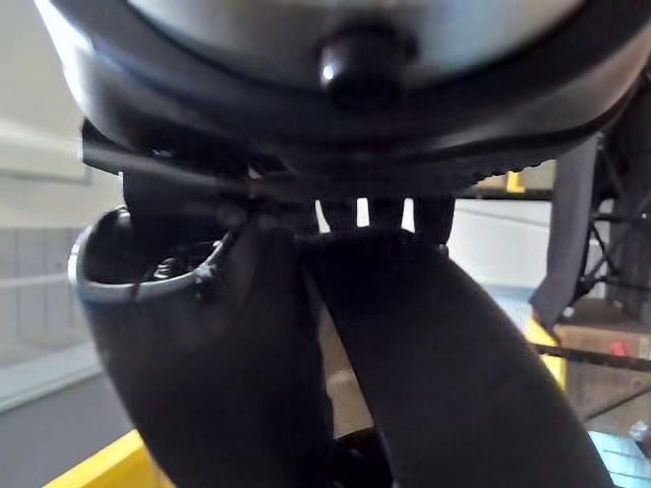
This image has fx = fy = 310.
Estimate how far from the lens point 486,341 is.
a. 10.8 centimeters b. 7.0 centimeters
b. 7.0 centimeters
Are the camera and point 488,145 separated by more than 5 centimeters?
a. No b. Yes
b. Yes
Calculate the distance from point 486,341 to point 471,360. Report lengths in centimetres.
0.6 centimeters
